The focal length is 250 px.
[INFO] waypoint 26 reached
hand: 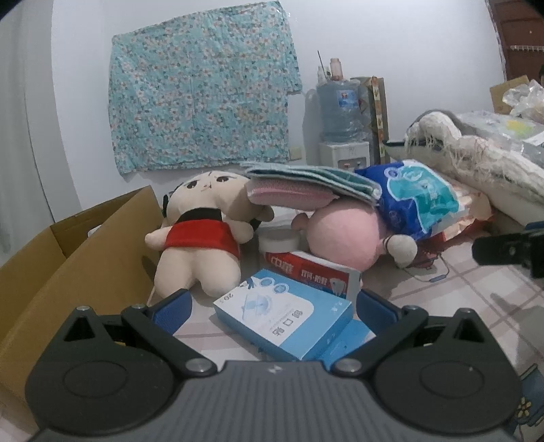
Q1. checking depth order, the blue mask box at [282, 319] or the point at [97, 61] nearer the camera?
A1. The blue mask box at [282, 319]

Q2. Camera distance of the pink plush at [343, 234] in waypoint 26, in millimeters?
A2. Approx. 261 mm

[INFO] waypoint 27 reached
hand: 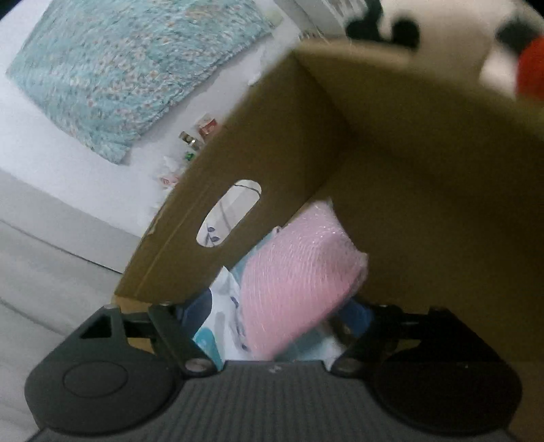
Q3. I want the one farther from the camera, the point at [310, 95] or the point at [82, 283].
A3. The point at [82, 283]

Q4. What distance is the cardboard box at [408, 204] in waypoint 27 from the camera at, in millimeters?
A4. Approx. 167 mm

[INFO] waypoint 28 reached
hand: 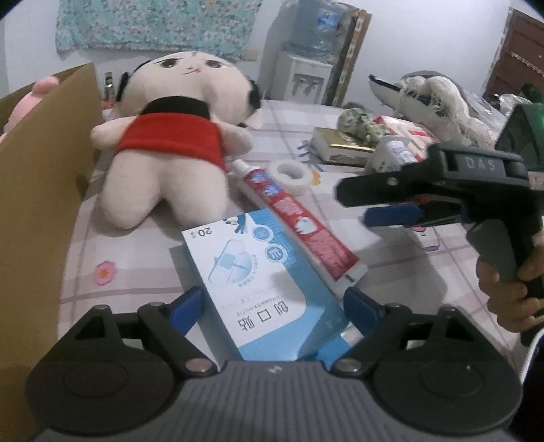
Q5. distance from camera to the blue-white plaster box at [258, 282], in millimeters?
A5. Approx. 148 mm

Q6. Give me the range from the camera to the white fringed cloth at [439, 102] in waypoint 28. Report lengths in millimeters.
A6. Approx. 336 mm

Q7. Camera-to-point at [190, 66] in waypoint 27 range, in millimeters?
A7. Approx. 1167 mm

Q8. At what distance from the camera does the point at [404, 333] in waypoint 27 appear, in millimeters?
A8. Approx. 81 mm

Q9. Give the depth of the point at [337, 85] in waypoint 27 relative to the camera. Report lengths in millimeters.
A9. Approx. 149 mm

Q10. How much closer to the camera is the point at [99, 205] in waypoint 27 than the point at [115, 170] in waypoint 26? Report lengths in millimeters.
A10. 446 mm

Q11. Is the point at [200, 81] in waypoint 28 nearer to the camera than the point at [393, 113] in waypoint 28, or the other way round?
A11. The point at [200, 81] in waypoint 28

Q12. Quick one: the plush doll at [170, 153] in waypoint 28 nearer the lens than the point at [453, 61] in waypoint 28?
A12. Yes

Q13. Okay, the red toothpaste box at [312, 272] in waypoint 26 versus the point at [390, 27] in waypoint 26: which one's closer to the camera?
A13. The red toothpaste box at [312, 272] in waypoint 26

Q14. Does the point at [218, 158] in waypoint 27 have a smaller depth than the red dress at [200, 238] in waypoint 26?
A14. Yes

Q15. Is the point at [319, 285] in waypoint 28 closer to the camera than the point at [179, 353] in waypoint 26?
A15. No

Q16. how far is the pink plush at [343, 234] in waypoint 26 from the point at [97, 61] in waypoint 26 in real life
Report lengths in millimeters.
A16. Approx. 2133 mm

